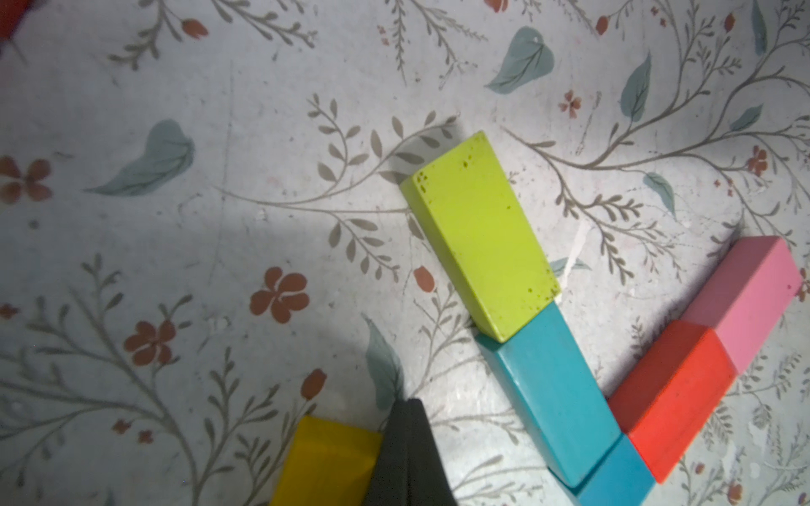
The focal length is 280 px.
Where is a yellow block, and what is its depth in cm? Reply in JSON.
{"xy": [460, 195], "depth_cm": 8.9}
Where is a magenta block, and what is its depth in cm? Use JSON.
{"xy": [738, 302], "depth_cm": 12.7}
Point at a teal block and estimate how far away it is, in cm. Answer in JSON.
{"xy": [538, 366], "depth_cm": 9.8}
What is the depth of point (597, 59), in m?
0.12
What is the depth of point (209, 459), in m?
0.08
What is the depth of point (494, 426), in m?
0.11
